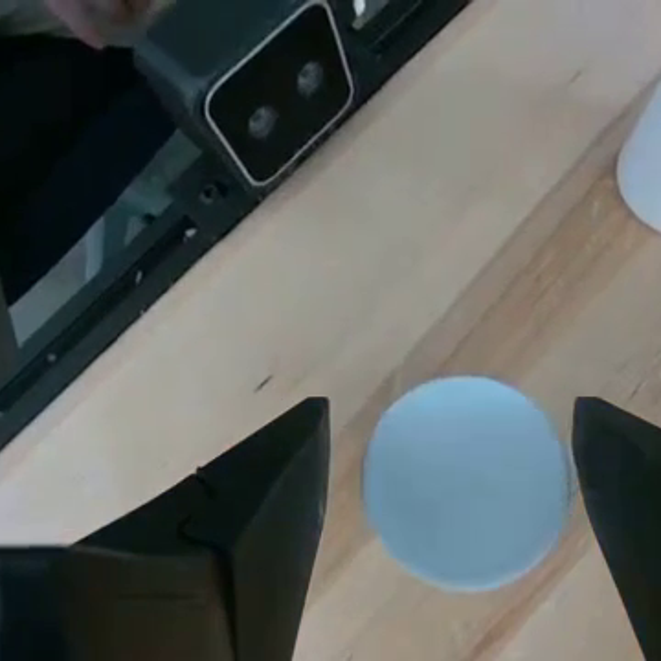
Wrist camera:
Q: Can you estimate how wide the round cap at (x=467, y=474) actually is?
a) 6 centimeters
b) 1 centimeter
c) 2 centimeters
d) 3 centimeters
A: d)
